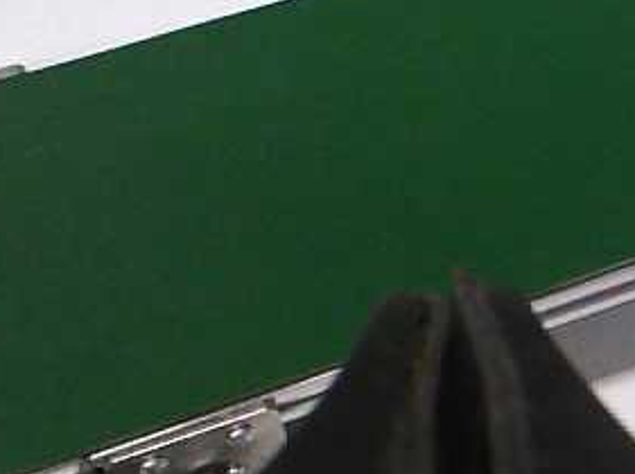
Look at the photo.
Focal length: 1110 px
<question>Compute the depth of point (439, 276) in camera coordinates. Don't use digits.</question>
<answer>three hundred thirty-seven millimetres</answer>
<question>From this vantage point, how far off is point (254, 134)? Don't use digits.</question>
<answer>three hundred seventy-six millimetres</answer>
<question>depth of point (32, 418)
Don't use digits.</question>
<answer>three hundred thirty millimetres</answer>
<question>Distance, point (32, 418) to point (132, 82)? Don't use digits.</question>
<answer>one hundred twenty-four millimetres</answer>
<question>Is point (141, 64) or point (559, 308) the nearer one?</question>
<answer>point (559, 308)</answer>
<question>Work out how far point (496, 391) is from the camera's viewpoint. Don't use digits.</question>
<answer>ninety-five millimetres</answer>
